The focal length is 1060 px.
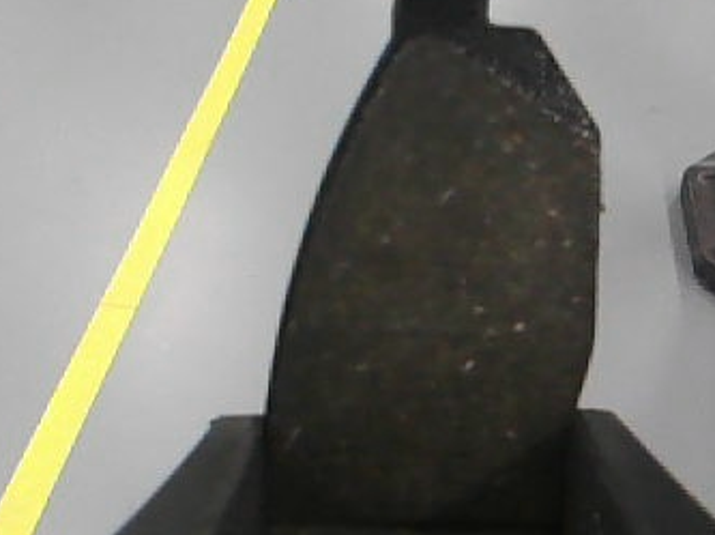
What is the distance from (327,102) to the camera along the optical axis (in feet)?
6.440

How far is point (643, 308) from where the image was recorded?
5.136ft

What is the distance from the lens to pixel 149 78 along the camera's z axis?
79.61 inches

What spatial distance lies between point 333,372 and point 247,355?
138.7 cm

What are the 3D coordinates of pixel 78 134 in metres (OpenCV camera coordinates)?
(-0.488, -0.234, 1.885)

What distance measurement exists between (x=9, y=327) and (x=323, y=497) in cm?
149.9

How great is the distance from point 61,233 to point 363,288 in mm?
1636

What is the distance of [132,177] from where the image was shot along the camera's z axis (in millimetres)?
1793

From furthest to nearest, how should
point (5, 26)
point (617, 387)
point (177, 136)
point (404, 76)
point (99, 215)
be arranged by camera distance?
point (5, 26) > point (177, 136) > point (99, 215) > point (617, 387) > point (404, 76)

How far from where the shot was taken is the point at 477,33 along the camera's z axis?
0.120 meters

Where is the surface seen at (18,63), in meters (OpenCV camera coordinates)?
(-0.645, -0.391, 2.058)

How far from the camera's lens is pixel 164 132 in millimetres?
1892

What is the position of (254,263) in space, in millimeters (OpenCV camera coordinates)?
(-157, -7, 1635)

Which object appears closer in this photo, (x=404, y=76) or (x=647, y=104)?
(x=404, y=76)

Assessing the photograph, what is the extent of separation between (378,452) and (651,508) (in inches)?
1.24

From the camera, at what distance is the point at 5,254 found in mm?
1652

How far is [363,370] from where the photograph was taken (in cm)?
11.8

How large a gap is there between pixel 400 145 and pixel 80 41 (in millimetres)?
2124

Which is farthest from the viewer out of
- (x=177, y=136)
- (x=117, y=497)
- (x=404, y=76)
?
(x=177, y=136)

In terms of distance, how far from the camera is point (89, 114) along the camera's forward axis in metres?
1.930

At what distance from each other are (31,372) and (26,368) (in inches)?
0.45

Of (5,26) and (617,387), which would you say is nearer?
(617,387)

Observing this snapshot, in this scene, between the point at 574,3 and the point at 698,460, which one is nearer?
the point at 698,460
